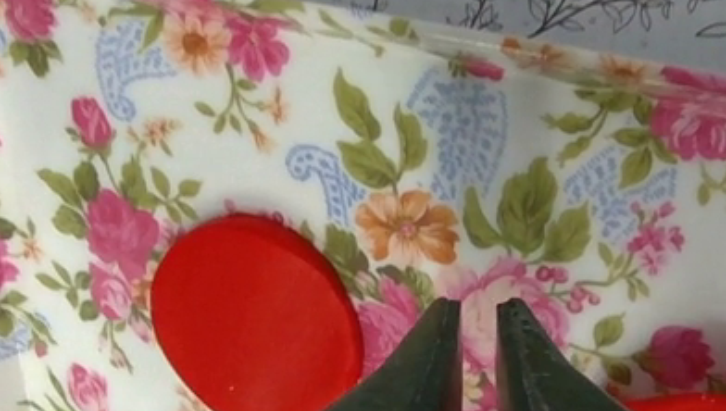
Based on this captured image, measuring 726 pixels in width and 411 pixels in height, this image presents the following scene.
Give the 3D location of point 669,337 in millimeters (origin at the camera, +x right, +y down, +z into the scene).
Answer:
(66, 29, 165)

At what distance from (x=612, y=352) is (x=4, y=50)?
6.64 inches

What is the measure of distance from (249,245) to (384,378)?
102 millimetres

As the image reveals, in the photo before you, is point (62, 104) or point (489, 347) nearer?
point (489, 347)

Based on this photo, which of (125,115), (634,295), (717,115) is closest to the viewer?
(717,115)

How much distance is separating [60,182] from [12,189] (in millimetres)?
19

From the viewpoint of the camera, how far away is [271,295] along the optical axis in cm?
20.3

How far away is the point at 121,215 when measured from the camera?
0.22 meters

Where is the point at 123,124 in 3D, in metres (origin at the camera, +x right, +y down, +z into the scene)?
(-0.058, -0.020, 0.210)

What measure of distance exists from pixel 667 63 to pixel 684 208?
29mm

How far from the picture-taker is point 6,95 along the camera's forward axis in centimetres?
22.5

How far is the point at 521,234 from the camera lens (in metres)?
0.17

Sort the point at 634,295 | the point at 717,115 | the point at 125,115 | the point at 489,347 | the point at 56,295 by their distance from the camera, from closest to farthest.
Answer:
1. the point at 717,115
2. the point at 634,295
3. the point at 489,347
4. the point at 125,115
5. the point at 56,295

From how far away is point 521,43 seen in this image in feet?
0.47

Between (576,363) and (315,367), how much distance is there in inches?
2.64

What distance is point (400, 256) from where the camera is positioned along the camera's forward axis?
18.8 cm

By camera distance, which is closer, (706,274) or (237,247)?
(706,274)

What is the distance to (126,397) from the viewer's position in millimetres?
251

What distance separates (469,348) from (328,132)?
60mm

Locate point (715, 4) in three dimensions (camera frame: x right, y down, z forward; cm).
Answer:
(6.5, -3.7, 14.0)

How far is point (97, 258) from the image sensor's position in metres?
0.23

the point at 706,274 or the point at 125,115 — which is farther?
the point at 125,115

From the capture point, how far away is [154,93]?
20.2cm
